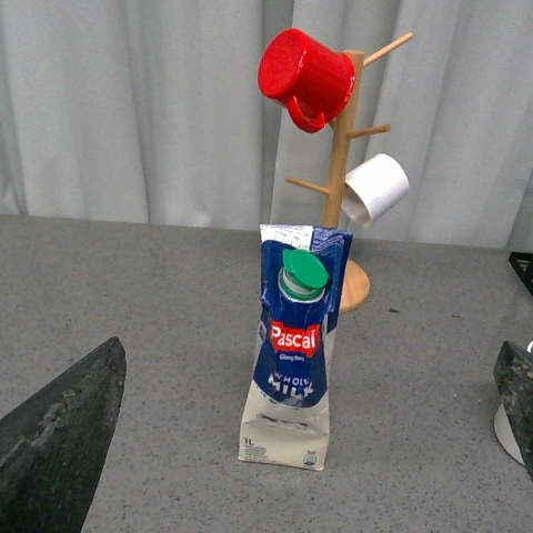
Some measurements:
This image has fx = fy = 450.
which way vertically in the image should the gripper go to back away from the red mug, down or up?
1. down
2. up
-> 1
Holding the cup in place, would the gripper need a rightward shift to come in line with it?
1. Yes
2. No
-> 1
is the cup down or up from the red mug in the frame
1. down
2. up
-> 1
